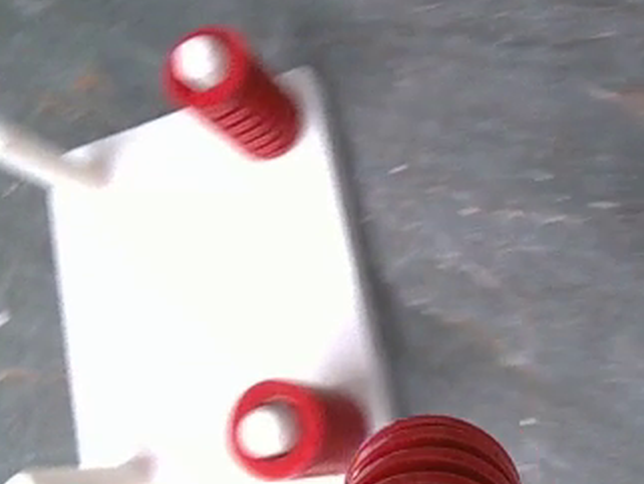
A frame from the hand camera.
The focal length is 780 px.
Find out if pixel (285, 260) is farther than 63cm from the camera No
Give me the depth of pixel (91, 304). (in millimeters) About 323mm.
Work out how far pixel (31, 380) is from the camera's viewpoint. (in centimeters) Depth: 34.2cm.
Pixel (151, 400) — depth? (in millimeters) The depth is 304mm.
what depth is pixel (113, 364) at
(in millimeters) About 313mm.
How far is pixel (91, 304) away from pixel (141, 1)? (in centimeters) Around 14.1cm, point to point.
